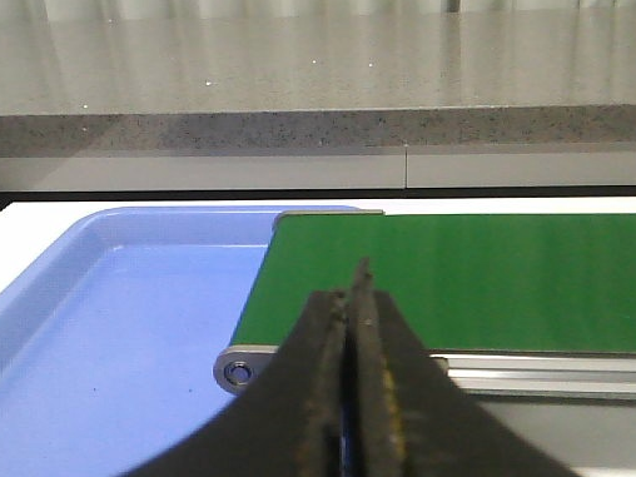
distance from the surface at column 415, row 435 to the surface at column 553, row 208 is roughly 0.553 m
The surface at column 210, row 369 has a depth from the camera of 0.403 m.
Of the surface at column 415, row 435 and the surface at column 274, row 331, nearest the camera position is the surface at column 415, row 435.
